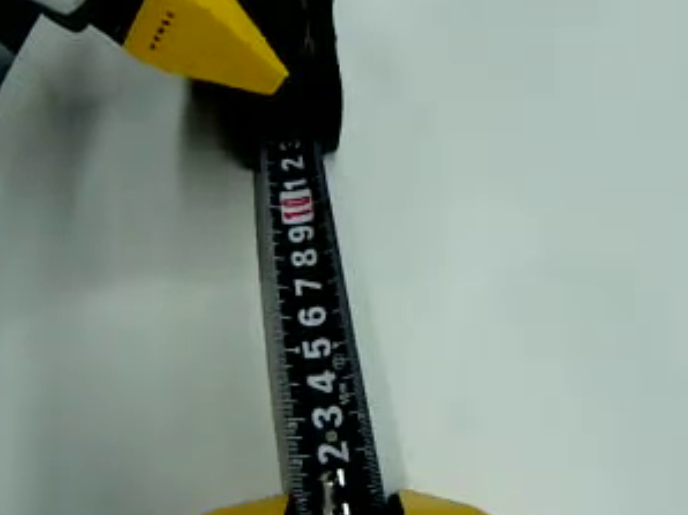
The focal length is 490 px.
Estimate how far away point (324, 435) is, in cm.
11.9
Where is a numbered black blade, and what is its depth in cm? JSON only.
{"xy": [326, 439], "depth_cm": 11.8}
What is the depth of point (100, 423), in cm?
14.0
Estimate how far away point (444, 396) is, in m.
0.139
